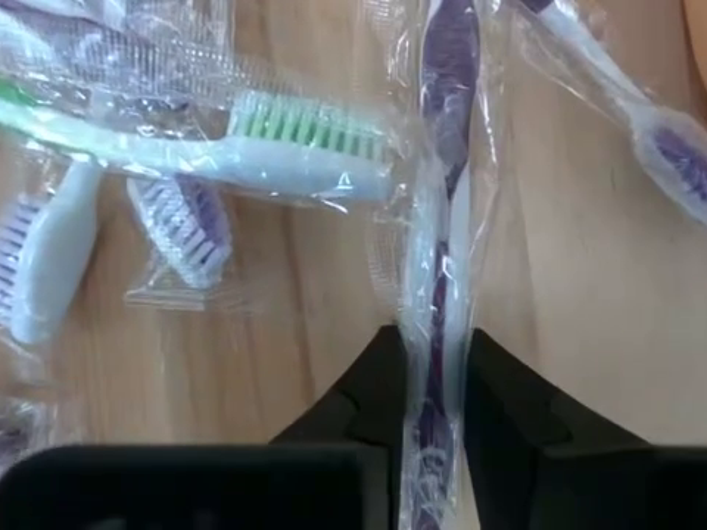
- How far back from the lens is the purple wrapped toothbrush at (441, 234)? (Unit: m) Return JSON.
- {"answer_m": 0.102}
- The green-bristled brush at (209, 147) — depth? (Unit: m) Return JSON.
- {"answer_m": 0.094}
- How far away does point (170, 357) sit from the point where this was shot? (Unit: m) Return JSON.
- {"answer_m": 0.105}
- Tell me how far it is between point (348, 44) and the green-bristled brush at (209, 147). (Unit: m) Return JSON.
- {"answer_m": 0.037}
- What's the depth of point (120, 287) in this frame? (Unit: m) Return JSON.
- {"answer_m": 0.105}
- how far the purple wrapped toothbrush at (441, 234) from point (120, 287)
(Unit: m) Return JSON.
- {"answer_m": 0.069}
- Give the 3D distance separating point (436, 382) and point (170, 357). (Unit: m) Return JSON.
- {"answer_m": 0.057}
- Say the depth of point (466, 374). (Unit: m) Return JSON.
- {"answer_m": 0.088}
